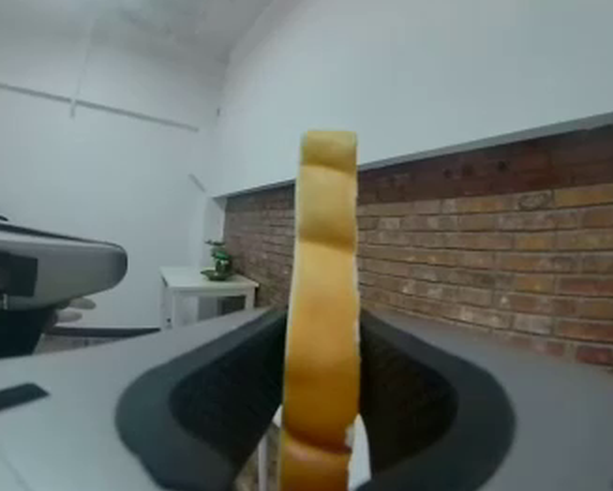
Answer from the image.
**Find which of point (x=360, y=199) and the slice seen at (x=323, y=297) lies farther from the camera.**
point (x=360, y=199)

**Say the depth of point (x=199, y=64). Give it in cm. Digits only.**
255

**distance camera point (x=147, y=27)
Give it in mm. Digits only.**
2161

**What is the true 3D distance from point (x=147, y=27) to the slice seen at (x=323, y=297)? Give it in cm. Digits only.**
343

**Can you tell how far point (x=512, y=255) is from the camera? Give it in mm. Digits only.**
719

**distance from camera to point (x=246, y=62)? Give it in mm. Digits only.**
2173

